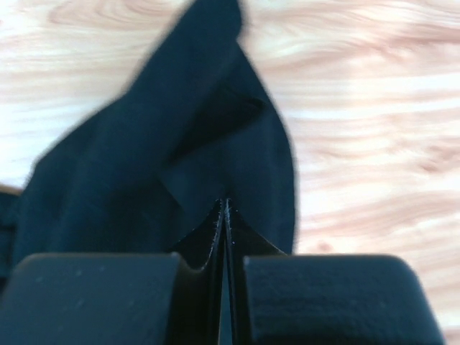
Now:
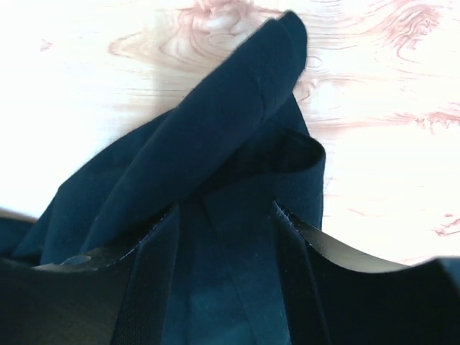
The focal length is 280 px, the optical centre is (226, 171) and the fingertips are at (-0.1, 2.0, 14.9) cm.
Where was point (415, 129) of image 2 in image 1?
[378, 58]
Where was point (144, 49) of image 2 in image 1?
[83, 14]
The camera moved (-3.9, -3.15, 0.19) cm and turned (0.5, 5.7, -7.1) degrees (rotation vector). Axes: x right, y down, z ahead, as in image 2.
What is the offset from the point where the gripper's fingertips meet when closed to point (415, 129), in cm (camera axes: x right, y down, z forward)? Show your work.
Match in image 1: (378, 58)
Lens distortion: small
Corrected for the turn = (378, 58) rotated by (-0.5, -5.7, 7.1) degrees = (355, 83)
Disparity in x = 355 - 415 = -60 px
Pixels from centre = 355 - 226 = 129 px
Depth = (focal length * move right - pixels from centre * move ahead) / disparity = (280 * (-3.9) - 129 * 0.19) / (-60) = (-1092 - 24.51) / (-60) = -1116.51 / (-60) = 18.6 cm
Right of the camera ~ 12.8 cm
Down from the camera ~ -2.8 cm
From the fingertips = (right, down, depth) - fingertips = (12.8, -2.8, 18.6) - (-0.1, 2.0, 14.9) = (12.9, -4.8, 3.7) cm
Between the fingers? no
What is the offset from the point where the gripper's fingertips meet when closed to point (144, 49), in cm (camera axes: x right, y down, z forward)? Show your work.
Match in image 1: (83, 14)
Lens distortion: small
Corrected for the turn = (83, 14) rotated by (-0.5, -5.7, 7.1) degrees = (69, -10)
Disparity in x = 69 - 144 = -75 px
Pixels from centre = 69 - 226 = -157 px
Depth = (focal length * move right - pixels from centre * move ahead) / disparity = (280 * (-3.9) - (-157) * 0.19) / (-75) = (-1092 - (-29.83)) / (-75) = -1062.17 / (-75) = 14.2 cm
Right of the camera = (x - centre x) * depth / focal length = (144 - 226) * 14.2 / 280 = -4.2 cm
Down from the camera = (y - centre y) * depth / focal length = (49 - 171) * 14.2 / 280 = -6.2 cm
From the fingertips = (right, down, depth) - fingertips = (-4.2, -6.2, 14.2) - (-0.1, 2.0, 14.9) = (-4.1, -8.2, -0.7) cm
Between the fingers? no
